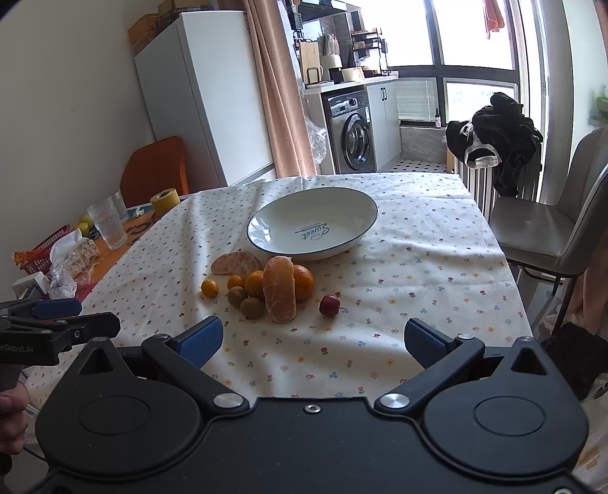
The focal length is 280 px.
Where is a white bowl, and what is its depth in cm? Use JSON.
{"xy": [311, 224], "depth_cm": 48.4}
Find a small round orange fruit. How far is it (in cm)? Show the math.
Location: (303, 276)
Opposite edges: (303, 266), (306, 299)
Apparent size = √((306 - 303)² + (299 - 266)²) = 33 px
Real size ≈ 4.0 cm
Depth = focal length × real size / apparent size = 280 × 4.0 / 33 = 33.9 cm
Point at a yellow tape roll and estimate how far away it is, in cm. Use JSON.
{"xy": [165, 199], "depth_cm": 68.4}
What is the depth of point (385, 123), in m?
2.37
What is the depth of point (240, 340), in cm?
30.3
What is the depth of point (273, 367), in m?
0.27
